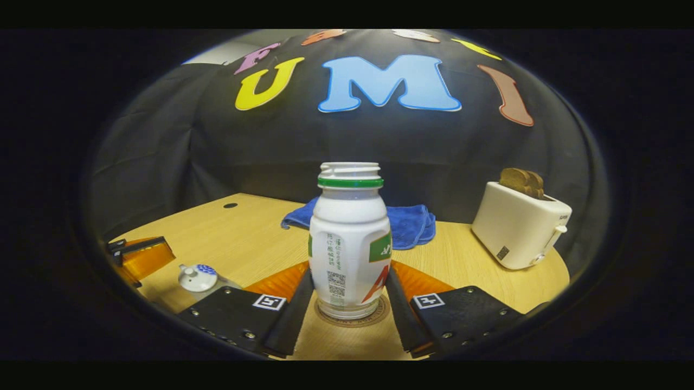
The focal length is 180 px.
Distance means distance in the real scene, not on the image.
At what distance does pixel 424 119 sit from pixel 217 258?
1.734 feet

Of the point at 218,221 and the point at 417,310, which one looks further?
the point at 218,221

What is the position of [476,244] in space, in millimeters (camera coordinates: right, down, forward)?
(261, 72, 270)

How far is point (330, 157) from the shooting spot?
0.452 m

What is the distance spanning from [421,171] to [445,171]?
62 mm

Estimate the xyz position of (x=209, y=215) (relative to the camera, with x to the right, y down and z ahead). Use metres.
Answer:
(-0.394, 0.013, 0.419)

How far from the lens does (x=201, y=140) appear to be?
50.6 cm

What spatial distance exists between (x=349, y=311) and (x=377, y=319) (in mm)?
47

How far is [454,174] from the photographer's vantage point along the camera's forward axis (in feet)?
1.147

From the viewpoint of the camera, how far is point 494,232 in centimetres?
23.2

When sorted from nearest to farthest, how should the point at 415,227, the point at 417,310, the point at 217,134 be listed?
the point at 417,310
the point at 415,227
the point at 217,134

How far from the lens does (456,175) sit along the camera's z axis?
0.349m

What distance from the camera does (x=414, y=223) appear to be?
0.355 metres

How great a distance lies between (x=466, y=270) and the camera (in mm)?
207

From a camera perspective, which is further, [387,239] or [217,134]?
[217,134]

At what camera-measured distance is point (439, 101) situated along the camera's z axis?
0.950ft

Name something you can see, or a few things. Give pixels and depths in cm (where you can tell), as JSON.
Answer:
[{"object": "white toaster", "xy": [518, 227]}, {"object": "round coaster", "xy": [380, 316], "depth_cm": 14.4}, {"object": "teapot", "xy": [198, 277]}, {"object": "uncapped white water bottle", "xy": [349, 239]}]

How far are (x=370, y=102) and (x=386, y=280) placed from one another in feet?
1.406
